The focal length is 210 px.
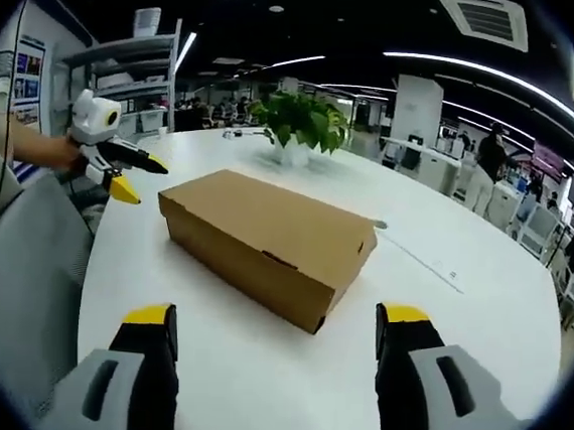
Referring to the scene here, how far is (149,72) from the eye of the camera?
8.116 ft

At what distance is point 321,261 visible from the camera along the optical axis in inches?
7.91

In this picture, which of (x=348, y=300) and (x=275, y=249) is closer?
(x=275, y=249)

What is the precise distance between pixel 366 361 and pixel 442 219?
0.552 metres

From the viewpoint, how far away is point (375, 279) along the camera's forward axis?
30.9 cm

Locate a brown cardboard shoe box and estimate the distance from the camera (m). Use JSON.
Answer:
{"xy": [265, 240], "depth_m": 0.222}

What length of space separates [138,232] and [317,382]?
0.392 meters

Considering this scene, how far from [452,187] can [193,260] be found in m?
3.233

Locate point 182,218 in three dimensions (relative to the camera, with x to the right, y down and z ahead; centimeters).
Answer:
(-14.7, 0.4, 27.5)

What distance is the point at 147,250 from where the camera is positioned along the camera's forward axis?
0.995 feet

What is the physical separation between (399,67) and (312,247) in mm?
5996

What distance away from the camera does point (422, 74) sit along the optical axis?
359.4cm

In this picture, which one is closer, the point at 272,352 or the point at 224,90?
the point at 272,352

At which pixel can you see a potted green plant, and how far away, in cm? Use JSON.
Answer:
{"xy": [300, 127], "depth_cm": 67.3}

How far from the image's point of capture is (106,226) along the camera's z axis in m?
0.337

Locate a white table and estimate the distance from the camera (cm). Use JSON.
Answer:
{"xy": [255, 379], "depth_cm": 16.4}

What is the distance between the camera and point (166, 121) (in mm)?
2015

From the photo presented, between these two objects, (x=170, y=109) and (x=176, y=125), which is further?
(x=176, y=125)

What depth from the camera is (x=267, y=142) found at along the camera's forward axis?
3.869 ft

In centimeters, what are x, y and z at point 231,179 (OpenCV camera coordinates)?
(-9.9, -6.3, 36.4)
